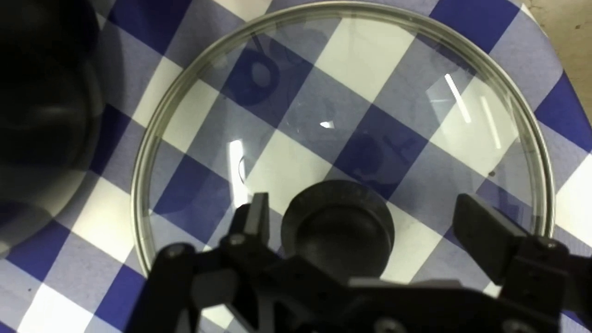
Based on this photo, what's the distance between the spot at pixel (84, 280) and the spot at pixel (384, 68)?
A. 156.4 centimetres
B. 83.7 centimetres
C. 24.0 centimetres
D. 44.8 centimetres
C. 24.0 centimetres
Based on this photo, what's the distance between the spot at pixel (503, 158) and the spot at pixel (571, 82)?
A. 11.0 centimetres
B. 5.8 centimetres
B. 5.8 centimetres
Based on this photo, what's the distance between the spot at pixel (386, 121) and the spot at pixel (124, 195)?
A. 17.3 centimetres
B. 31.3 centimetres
A. 17.3 centimetres
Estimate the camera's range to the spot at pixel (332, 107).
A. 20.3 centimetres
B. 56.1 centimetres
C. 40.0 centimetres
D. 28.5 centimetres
A. 20.3 centimetres
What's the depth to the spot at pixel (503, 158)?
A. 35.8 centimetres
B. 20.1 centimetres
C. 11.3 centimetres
B. 20.1 centimetres
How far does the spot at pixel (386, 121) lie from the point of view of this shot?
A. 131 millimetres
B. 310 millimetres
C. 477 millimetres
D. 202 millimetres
D. 202 millimetres
